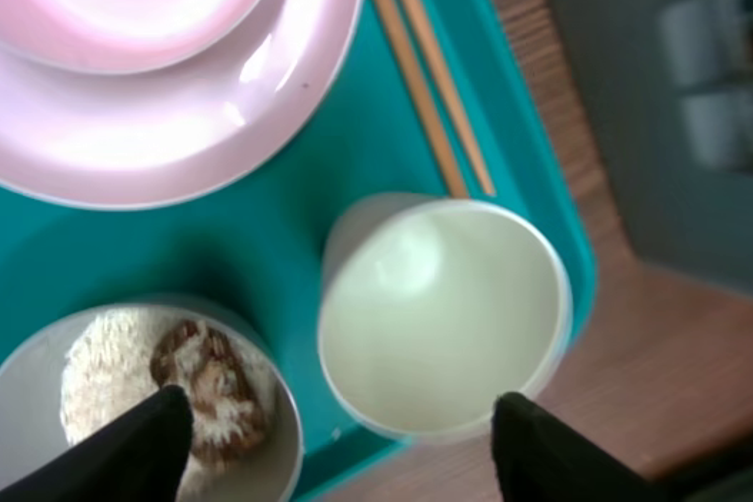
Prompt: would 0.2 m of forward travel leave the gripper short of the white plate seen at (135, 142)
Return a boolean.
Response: false

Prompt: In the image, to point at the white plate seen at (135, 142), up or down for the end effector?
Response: up

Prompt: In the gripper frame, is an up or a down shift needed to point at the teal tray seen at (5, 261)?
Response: down

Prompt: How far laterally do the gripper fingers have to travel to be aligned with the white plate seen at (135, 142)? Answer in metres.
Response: left: 0.085 m

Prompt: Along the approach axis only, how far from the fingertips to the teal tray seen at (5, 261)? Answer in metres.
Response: ~0.107 m

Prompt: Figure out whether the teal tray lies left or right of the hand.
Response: left

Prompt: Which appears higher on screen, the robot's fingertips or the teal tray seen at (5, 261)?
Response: the teal tray seen at (5, 261)

